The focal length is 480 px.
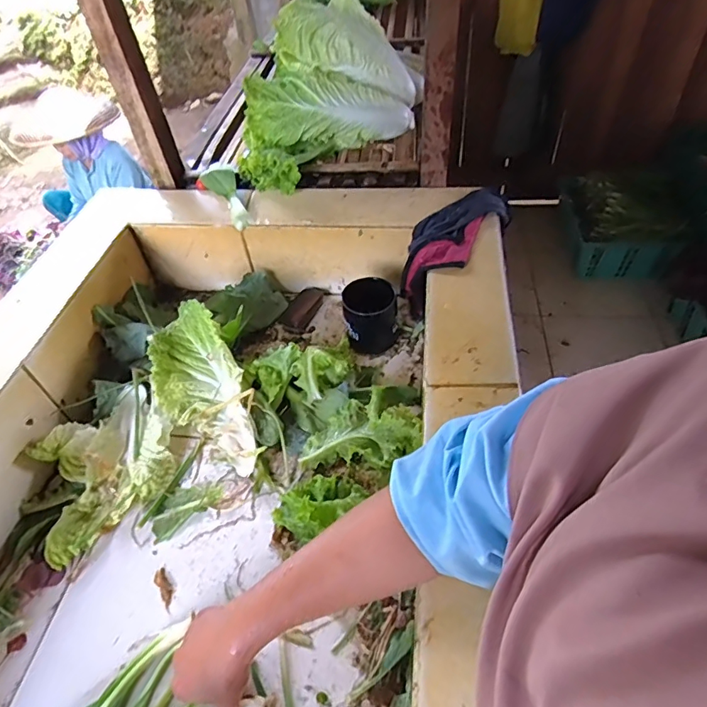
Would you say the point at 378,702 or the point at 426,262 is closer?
the point at 378,702

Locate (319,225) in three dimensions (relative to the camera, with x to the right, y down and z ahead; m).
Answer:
(-0.053, -0.197, 0.741)

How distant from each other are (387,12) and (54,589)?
4.795 ft

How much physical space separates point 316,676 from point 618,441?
401 mm

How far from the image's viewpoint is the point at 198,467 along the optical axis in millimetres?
637

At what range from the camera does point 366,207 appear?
75.1 cm

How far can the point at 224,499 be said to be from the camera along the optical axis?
603 mm

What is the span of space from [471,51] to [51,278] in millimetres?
1492

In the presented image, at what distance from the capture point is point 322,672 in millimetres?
476

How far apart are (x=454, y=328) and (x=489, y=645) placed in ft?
1.186

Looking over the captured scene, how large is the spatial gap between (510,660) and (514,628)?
1.5 cm

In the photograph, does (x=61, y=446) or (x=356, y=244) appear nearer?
(x=61, y=446)

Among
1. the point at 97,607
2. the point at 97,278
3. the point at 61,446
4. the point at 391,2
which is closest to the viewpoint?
the point at 97,607

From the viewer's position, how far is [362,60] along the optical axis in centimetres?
78.2

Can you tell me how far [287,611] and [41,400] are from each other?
45.1cm

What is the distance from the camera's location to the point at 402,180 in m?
0.775

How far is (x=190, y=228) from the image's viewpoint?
76.4cm

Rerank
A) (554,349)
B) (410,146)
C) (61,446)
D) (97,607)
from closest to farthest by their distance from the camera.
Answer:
(97,607) < (61,446) < (410,146) < (554,349)

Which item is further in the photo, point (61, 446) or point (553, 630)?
point (61, 446)

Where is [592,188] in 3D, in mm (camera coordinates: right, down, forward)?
(866, -597, 1772)

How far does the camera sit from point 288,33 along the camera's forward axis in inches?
30.54

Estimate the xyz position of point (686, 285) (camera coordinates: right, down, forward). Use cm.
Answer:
(102.1, -20.9, 151.4)

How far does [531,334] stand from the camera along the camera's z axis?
1.687m
